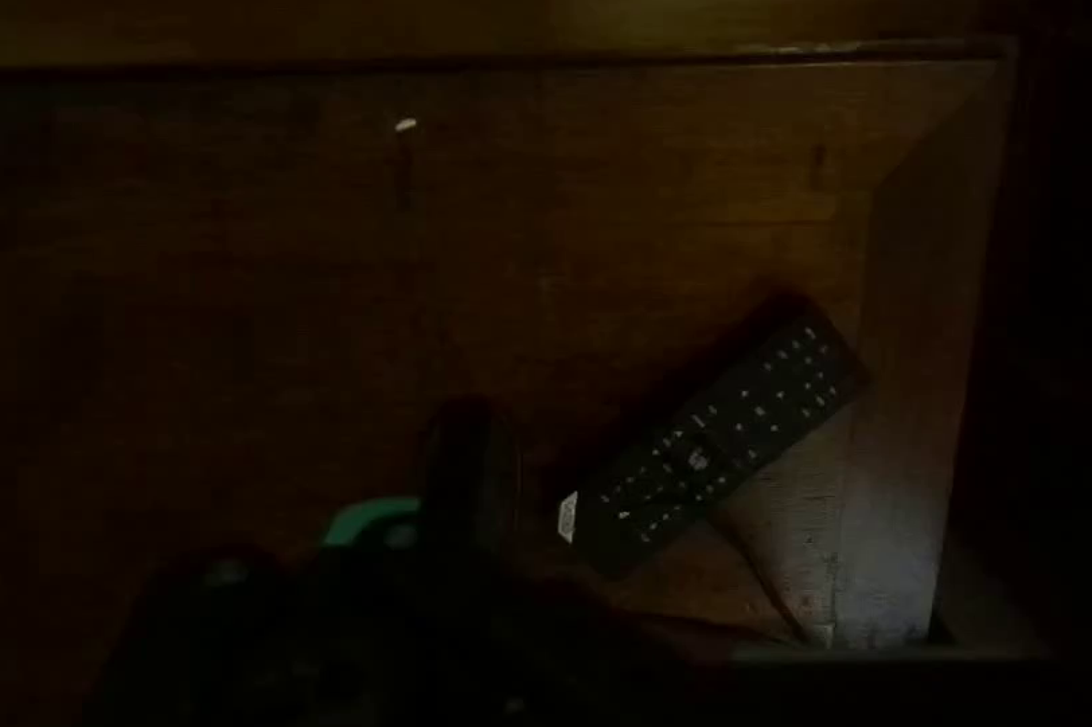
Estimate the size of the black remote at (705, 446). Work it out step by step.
Physical size: about 16.1 cm
Edges: (577, 550), (843, 337)
Size in pixels = sqrt((843 - 577)^2 + (550 - 337)^2) = 341 px
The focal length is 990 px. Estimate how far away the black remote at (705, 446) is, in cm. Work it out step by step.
Distance from the camera = focal length * physical size / size in pixels = 990 * 16.1 / 341 = 46.7 cm
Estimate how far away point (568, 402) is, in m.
0.466
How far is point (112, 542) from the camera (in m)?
0.465
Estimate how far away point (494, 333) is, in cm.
44.7
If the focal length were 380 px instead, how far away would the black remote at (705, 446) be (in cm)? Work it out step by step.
Distance from the camera = focal length * physical size / size in pixels = 380 * 16.1 / 341 = 17.9 cm
